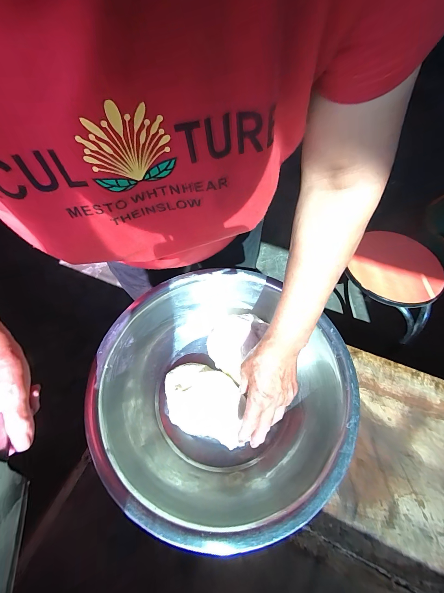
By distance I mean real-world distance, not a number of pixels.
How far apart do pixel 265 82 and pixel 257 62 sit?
11 millimetres

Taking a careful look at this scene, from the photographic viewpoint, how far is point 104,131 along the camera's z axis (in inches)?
6.08

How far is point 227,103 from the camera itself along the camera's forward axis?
159 millimetres

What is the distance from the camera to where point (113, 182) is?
0.600 feet

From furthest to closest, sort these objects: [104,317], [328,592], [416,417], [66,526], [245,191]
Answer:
1. [104,317]
2. [416,417]
3. [66,526]
4. [328,592]
5. [245,191]

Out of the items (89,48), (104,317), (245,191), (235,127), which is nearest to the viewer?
(89,48)

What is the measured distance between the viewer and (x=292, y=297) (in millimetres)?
301

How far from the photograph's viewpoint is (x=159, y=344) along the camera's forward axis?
0.515m

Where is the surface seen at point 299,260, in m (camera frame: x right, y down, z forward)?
(0.086, -0.040, 0.291)

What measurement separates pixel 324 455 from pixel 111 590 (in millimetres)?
338

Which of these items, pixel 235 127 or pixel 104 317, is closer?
pixel 235 127

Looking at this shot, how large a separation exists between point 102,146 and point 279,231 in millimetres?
1362

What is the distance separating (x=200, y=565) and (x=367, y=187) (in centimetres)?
52.1

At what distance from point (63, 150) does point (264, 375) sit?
29.7 cm

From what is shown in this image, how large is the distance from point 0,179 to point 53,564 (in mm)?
476

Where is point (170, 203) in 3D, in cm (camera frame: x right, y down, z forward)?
(-4.2, -7.6, 21.3)

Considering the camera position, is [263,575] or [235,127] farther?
[263,575]

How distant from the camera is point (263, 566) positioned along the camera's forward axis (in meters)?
0.349

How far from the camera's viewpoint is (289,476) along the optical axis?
36.4 centimetres

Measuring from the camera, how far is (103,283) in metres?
1.399

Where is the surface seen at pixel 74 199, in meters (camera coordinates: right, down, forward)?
(-0.108, -0.071, 0.191)

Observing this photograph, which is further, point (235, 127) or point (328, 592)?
point (328, 592)

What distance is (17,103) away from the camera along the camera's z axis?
137mm
